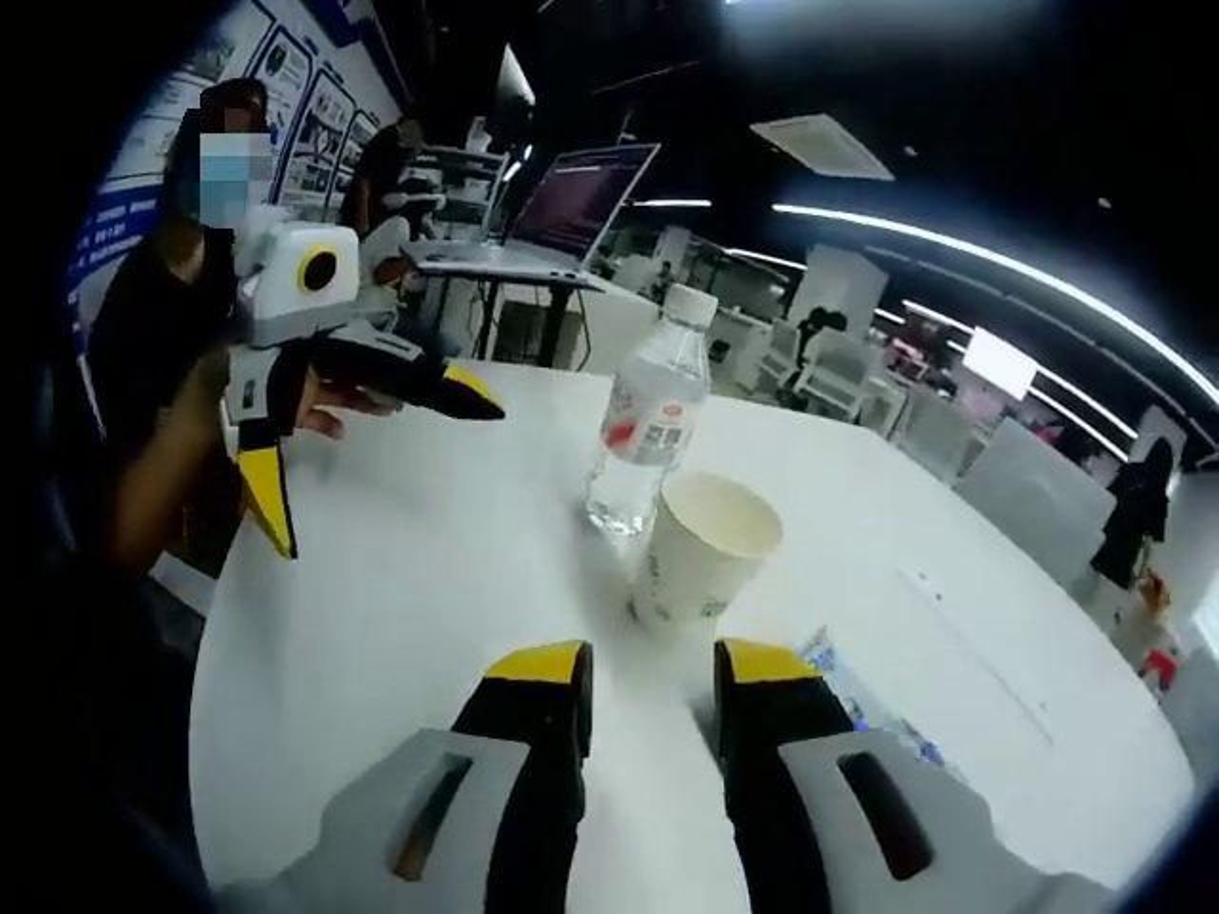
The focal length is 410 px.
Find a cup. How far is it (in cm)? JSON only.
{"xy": [701, 553], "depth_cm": 18.2}
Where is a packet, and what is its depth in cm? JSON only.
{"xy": [867, 695], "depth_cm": 20.1}
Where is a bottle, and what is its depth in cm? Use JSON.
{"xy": [644, 429], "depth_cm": 24.7}
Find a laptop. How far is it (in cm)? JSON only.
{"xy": [572, 210], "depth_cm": 57.0}
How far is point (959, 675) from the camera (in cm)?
24.2
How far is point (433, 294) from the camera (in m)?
1.46
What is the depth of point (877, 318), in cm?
437.7
